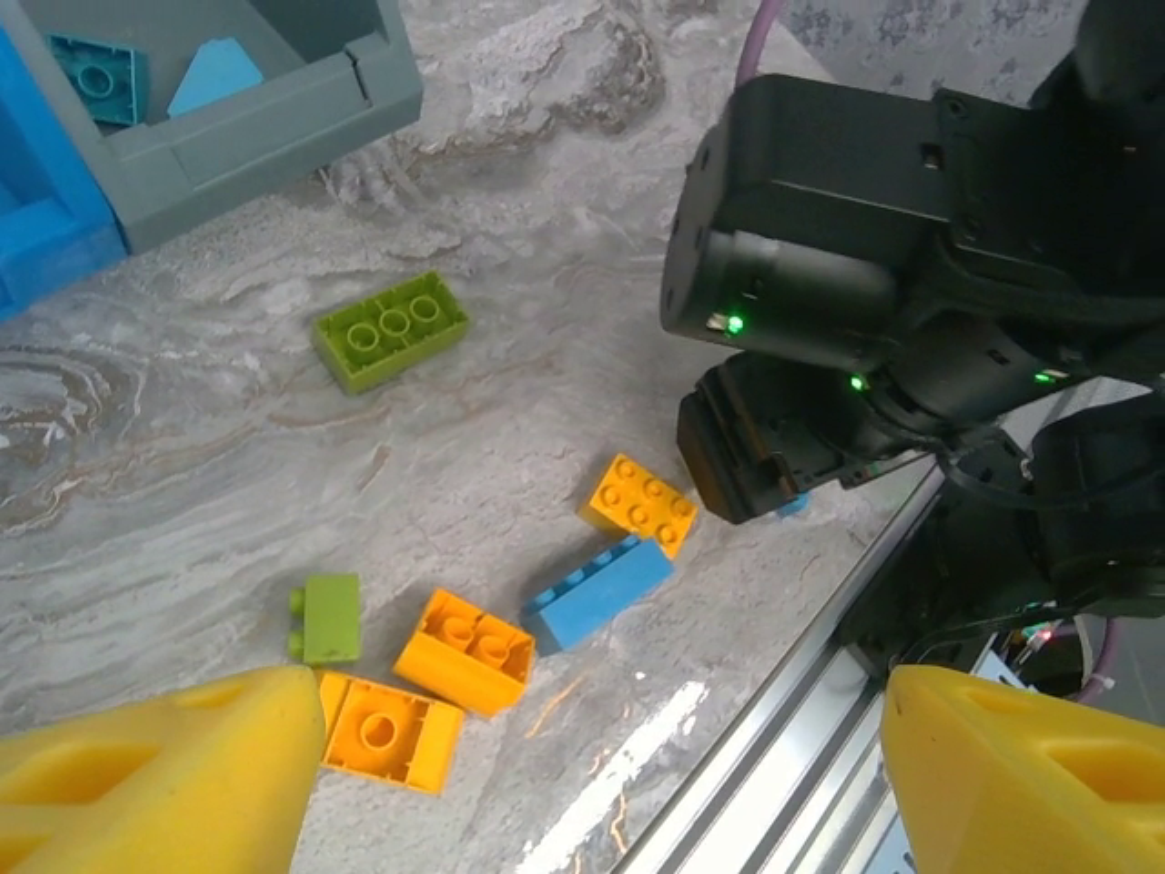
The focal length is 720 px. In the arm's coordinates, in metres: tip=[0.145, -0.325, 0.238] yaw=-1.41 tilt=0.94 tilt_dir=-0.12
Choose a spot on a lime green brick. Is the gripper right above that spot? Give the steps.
Lime green brick: pixel (374, 337)
Spot straight below the gripper: (406, 746)
Gap right in the picture ≈ -0.035 m
Gap up in the picture ≈ 0.168 m
Picture right, in the arm's axes = (cos(yaw), sin(yaw)) = (cos(-1.41), sin(-1.41)) = (0.160, -0.987)
Picture up, in the arm's axes = (-sin(yaw), cos(yaw)) = (0.987, 0.160)
Move = gap right * picture right + gap up * picture up = -0.035 * (0.160, -0.987) + 0.168 * (0.987, 0.160) = (0.160, 0.061) m
Target = tip + move = (0.145, -0.325) + (0.160, 0.061) = (0.305, -0.264) m
Length of the move = sqrt(0.160^2 + 0.061^2) = 0.171 m
Lined up (within 0.02 m)? 0.171 >= 0.02, so no
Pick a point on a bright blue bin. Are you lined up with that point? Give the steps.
Bright blue bin: pixel (59, 228)
Spot straight below the gripper: (406, 746)
Gap right in the picture ≈ -0.147 m
Gap up in the picture ≈ 0.167 m
Picture right, in the arm's axes = (cos(yaw), sin(yaw)) = (cos(-1.41), sin(-1.41)) = (0.160, -0.987)
Picture up, in the arm's axes = (-sin(yaw), cos(yaw)) = (0.987, 0.160)
Move = gap right * picture right + gap up * picture up = -0.147 * (0.160, -0.987) + 0.167 * (0.987, 0.160) = (0.141, 0.172) m
Target = tip + move = (0.145, -0.325) + (0.141, 0.172) = (0.286, -0.153) m
Length of the move = sqrt(0.141^2 + 0.172^2) = 0.222 m
Lined up (within 0.02 m)? 0.222 >= 0.02, so no
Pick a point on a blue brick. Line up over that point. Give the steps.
Blue brick: pixel (621, 574)
Spot straight below the gripper: (406, 746)
Gap right in the picture ≈ 0.081 m
Gap up in the picture ≈ 0.070 m
Picture right, in the arm's axes = (cos(yaw), sin(yaw)) = (cos(-1.41), sin(-1.41)) = (0.160, -0.987)
Picture up, in the arm's axes = (-sin(yaw), cos(yaw)) = (0.987, 0.160)
Move = gap right * picture right + gap up * picture up = 0.081 * (0.160, -0.987) + 0.070 * (0.987, 0.160) = (0.082, -0.069) m
Target = tip + move = (0.145, -0.325) + (0.082, -0.069) = (0.227, -0.394) m
Length of the move = sqrt(0.082^2 + (-0.069)^2) = 0.107 m
Lined up to begin with (within 0.02 m)? 0.107 >= 0.02, so no
